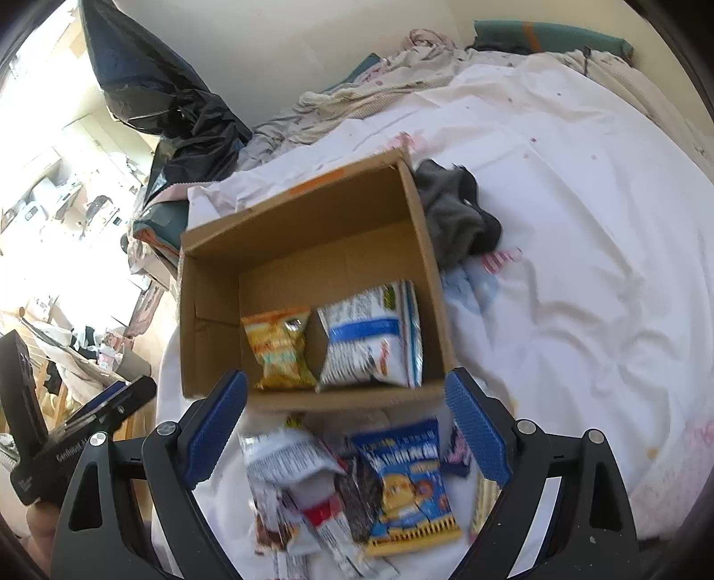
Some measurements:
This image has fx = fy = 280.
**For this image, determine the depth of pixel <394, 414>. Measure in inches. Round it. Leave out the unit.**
10

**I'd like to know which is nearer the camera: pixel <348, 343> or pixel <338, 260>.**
pixel <348, 343>

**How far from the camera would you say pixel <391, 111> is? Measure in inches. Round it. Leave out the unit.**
26

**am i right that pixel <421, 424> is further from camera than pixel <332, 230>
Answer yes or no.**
No.

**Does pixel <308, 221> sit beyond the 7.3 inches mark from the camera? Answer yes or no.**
Yes.

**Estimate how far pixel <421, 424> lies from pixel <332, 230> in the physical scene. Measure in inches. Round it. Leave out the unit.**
9

